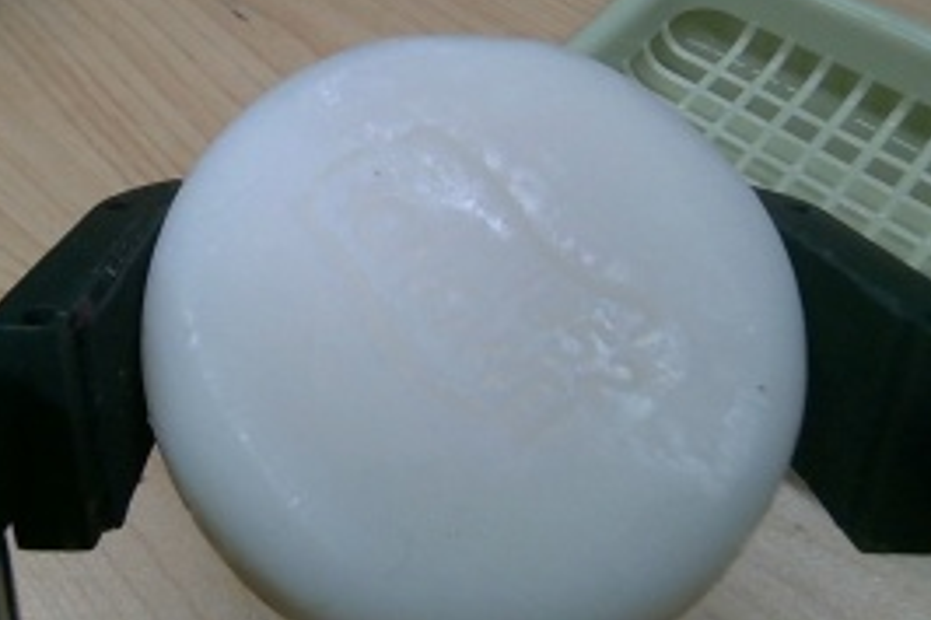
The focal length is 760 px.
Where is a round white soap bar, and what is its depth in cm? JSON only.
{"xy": [474, 317], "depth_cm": 6.9}
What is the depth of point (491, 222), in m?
0.072
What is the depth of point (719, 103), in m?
0.183
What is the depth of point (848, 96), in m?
0.180
